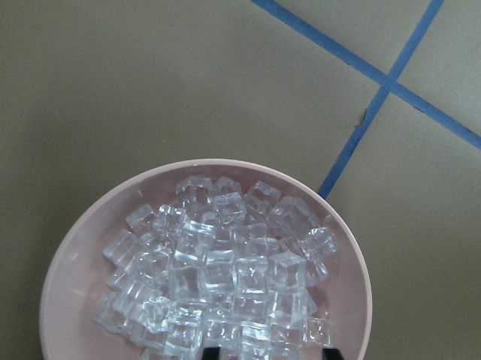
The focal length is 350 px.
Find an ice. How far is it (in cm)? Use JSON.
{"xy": [286, 274], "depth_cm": 24.9}
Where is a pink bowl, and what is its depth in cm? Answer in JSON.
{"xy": [79, 271], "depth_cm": 23.4}
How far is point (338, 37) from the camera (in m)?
0.297
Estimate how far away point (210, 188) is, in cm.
25.6
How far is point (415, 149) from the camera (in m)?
0.317
